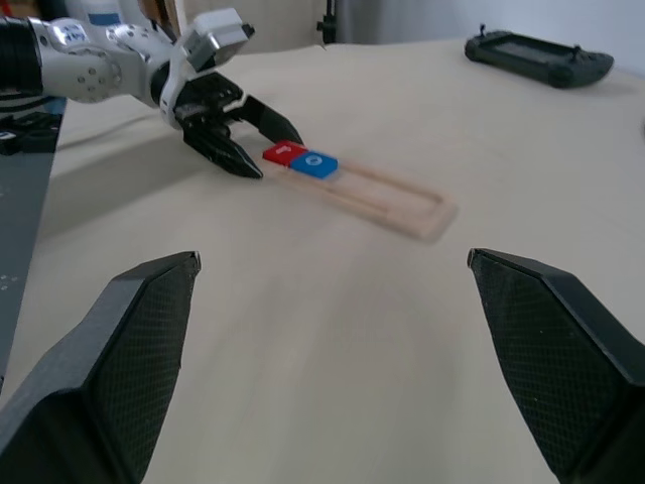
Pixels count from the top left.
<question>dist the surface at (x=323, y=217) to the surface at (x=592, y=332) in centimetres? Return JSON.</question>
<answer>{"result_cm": 24.7}</answer>
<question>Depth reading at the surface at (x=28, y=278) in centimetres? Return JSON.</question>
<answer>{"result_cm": 25.9}</answer>
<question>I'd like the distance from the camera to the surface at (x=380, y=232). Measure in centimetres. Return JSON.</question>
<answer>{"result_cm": 28.6}</answer>
